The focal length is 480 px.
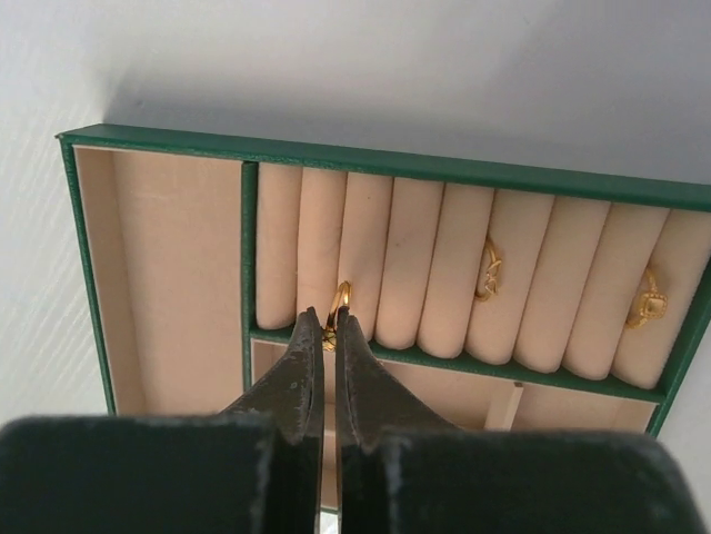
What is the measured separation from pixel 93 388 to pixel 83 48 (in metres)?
0.161

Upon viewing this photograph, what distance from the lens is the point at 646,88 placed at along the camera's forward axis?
0.480ft

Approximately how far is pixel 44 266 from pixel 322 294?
0.135 meters

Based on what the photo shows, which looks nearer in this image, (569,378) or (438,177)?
(438,177)

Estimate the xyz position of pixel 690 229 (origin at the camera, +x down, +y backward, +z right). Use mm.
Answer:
(-11, -142, 97)

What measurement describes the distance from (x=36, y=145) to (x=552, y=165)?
0.642 ft

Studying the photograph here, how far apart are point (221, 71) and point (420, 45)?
0.223 feet

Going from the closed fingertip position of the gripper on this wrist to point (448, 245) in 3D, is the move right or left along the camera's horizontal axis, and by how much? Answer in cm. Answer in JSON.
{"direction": "right", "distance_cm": 3.7}

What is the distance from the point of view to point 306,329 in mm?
125

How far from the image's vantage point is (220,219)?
7.13 inches

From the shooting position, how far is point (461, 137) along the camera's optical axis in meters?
0.160

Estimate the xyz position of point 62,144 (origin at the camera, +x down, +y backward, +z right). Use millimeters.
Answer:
(-42, -158, -100)

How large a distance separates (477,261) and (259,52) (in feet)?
0.329

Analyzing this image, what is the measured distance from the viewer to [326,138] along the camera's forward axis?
16.7 cm

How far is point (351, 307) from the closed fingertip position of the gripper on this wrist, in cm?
2.2

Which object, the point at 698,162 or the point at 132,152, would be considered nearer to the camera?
the point at 698,162

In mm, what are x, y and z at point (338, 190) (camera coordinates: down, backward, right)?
(-25, -155, -6)

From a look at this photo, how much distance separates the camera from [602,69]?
0.146 metres

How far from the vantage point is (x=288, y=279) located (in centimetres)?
17.1

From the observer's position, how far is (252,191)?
0.518 feet

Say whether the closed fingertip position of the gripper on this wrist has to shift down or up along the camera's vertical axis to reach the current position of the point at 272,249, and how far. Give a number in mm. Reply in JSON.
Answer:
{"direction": "up", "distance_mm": 23}

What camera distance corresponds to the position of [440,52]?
151mm

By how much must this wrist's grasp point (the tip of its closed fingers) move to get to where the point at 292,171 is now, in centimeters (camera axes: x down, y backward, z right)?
(-4.8, -0.6, -1.3)

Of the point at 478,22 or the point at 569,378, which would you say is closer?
the point at 478,22

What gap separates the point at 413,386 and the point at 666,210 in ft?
0.351
